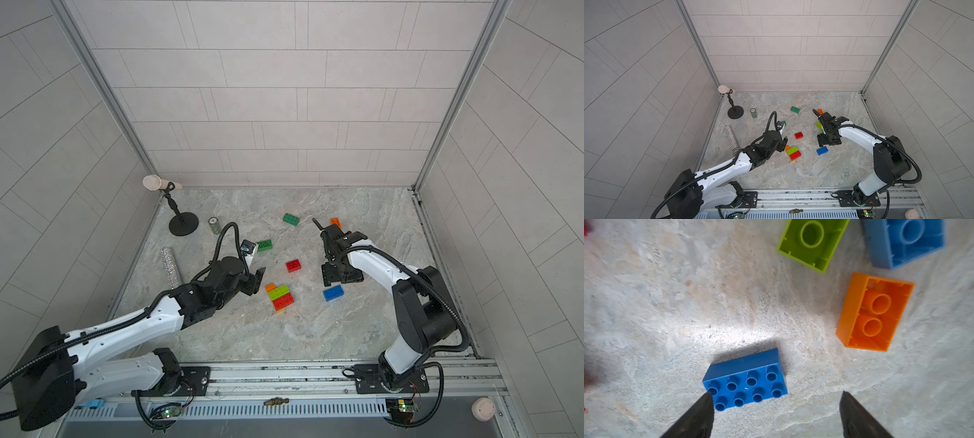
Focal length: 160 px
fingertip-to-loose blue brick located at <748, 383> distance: 4 cm
